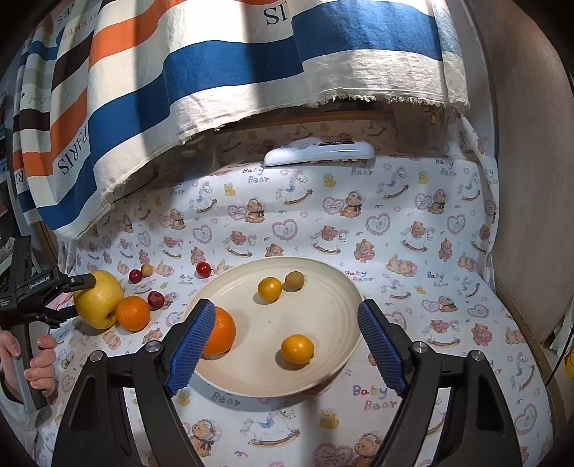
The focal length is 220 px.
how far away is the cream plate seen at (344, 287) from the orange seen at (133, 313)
Roughly 268 mm.
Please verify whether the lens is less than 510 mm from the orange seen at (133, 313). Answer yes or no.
Yes.
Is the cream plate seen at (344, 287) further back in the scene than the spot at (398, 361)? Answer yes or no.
Yes.
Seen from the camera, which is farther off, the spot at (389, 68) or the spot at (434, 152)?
The spot at (434, 152).
